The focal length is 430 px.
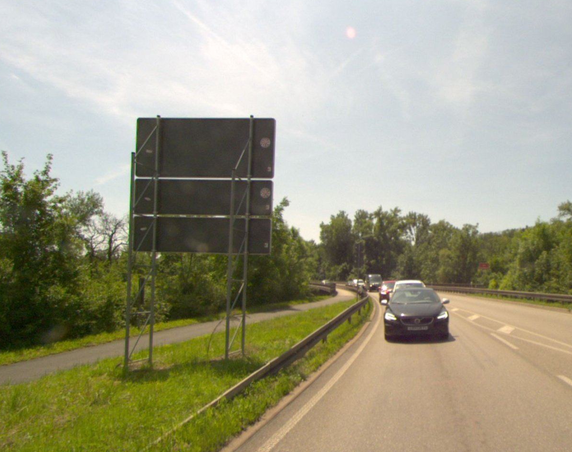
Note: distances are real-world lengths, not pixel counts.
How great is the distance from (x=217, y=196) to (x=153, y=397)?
4.42m

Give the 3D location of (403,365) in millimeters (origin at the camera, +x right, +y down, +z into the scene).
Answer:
(2327, 2758, 8189)

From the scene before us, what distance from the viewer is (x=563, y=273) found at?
24.2m

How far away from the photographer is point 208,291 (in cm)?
2309

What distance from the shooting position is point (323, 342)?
9922 mm

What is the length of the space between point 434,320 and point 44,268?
12622 millimetres

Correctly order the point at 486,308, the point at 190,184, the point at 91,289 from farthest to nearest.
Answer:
the point at 486,308, the point at 91,289, the point at 190,184

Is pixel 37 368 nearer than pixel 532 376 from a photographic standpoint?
No

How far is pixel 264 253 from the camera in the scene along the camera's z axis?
9.50 m

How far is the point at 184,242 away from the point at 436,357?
19.3 ft

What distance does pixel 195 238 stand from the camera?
10.0 m

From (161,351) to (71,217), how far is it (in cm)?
736

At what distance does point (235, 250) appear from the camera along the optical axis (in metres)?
9.72

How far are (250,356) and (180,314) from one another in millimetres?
11702

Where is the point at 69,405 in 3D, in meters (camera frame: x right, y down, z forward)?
(-2.97, 2.66, 7.22)

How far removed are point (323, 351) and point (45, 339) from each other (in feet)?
32.2

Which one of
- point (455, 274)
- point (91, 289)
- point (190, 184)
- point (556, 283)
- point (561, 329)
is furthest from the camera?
point (455, 274)

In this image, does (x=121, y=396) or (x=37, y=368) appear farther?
(x=37, y=368)

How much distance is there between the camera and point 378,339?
40.1ft

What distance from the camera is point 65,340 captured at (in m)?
16.3

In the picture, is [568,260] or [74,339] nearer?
[74,339]

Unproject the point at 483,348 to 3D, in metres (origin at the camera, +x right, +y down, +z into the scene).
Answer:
(4.82, 2.97, 9.62)

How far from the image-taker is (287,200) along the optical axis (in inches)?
1115
